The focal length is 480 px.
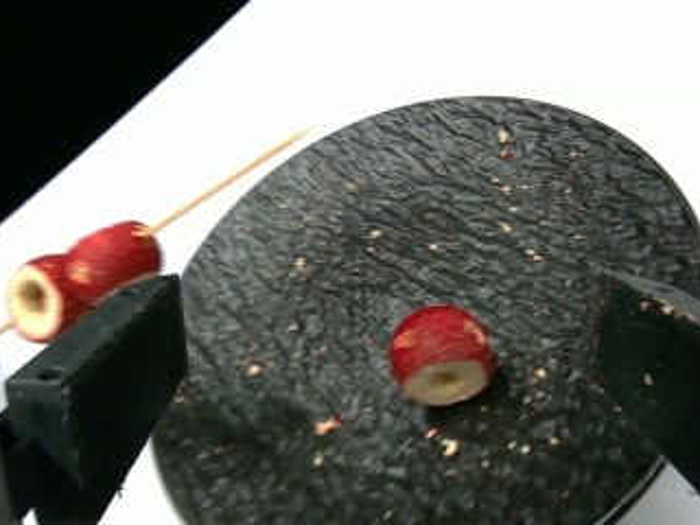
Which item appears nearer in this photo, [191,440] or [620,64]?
[191,440]

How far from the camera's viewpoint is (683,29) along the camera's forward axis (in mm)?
220

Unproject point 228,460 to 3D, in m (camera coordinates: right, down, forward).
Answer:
(-0.043, 0.070, 0.167)

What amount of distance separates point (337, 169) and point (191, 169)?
6.13 inches

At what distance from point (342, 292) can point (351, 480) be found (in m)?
0.077

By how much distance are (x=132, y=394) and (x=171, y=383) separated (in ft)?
0.045

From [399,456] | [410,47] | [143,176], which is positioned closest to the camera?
[399,456]

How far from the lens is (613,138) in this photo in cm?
17.1

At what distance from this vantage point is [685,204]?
0.472 feet

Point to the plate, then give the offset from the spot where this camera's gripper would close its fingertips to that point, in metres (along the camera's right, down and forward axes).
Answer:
(499, 219), offset (0.050, -0.023, 0.073)

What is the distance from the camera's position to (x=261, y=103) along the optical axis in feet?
1.195

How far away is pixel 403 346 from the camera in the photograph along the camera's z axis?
139 mm

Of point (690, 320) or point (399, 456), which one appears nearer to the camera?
point (690, 320)

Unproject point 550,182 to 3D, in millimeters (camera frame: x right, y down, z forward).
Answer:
(76, -30, 180)

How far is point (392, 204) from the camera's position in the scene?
8.49 inches

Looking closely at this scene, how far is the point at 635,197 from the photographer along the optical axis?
155mm

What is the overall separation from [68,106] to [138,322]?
0.855 meters

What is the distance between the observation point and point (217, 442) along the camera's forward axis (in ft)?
0.567
